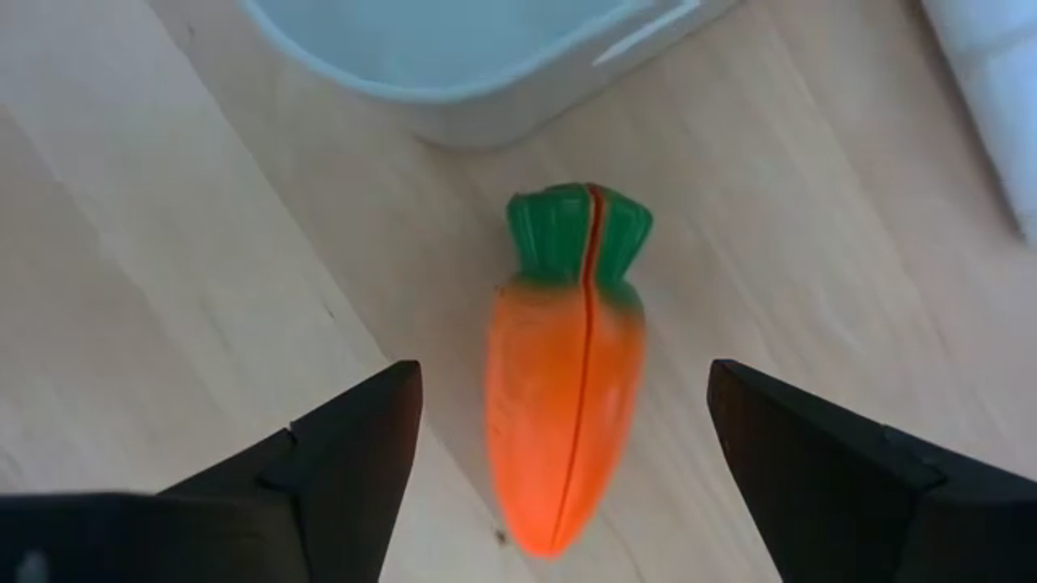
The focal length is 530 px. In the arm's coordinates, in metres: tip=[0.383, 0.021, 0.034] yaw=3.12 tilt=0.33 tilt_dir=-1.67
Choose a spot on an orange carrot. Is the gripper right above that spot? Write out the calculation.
Orange carrot: pixel (566, 404)
Where the gripper would land: (569, 385)
Error right in the picture ≈ -0.001 m
Error up in the picture ≈ -0.005 m
Picture right, in the arm's axes = (cos(yaw), sin(yaw)) = (cos(3.12), sin(3.12)) = (-1.000, 0.022)
Picture up, in the arm's axes = (-sin(yaw), cos(yaw)) = (-0.022, -1.000)
Move = error right × picture right + error up × picture up = -0.001 × (-1.000, 0.022) + (-0.005) × (-0.022, -1.000) = (0.001, 0.005) m
New position = tip + move = (0.383, 0.021) + (0.001, 0.005) = (0.384, 0.026) m
Length of the move = √(0.001² + 0.005²) = 0.005 m
Lined up (within 0.02 m)? 0.005 < 0.02, so yes
